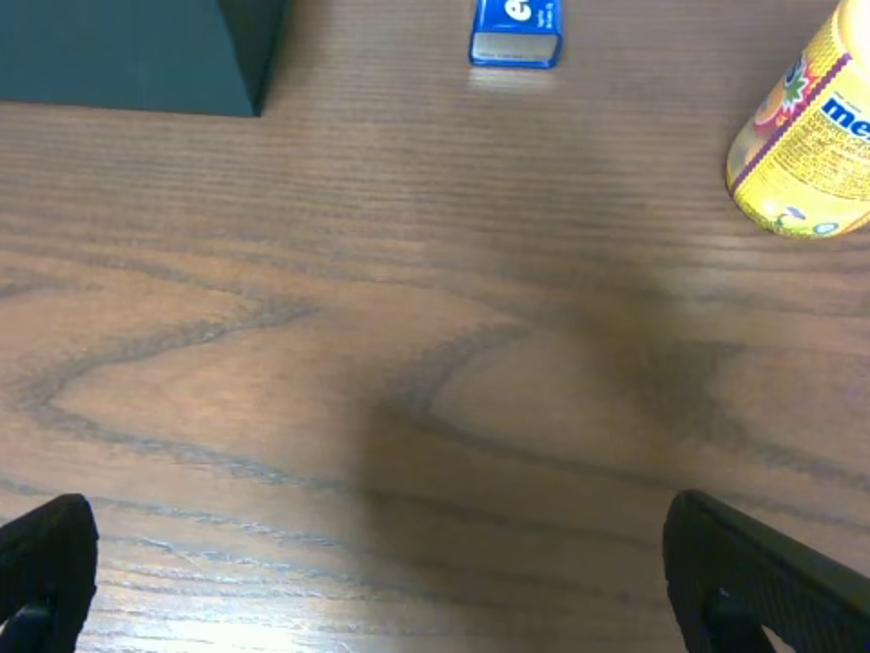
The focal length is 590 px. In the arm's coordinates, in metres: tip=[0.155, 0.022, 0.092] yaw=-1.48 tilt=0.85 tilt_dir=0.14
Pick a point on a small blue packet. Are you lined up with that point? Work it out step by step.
Small blue packet: pixel (515, 38)
Where the gripper would land, going straight down: (388, 564)
Offset right in the picture ≈ 0.055 m
Offset up in the picture ≈ 0.207 m
Picture right, in the arm's axes = (cos(yaw), sin(yaw)) = (cos(-1.48), sin(-1.48)) = (0.091, -0.996)
Picture up, in the arm's axes = (-sin(yaw), cos(yaw)) = (0.996, 0.091)
Move = offset right × picture right + offset up × picture up = 0.055 × (0.091, -0.996) + 0.207 × (0.996, 0.091) = (0.211, -0.036) m
Goal = tip + move = (0.155, 0.022) + (0.211, -0.036) = (0.366, -0.014) m
Length of the move = √(0.211² + (-0.036)²) = 0.214 m
Lined up (within 0.02 m)? 0.214 ≥ 0.02, so no
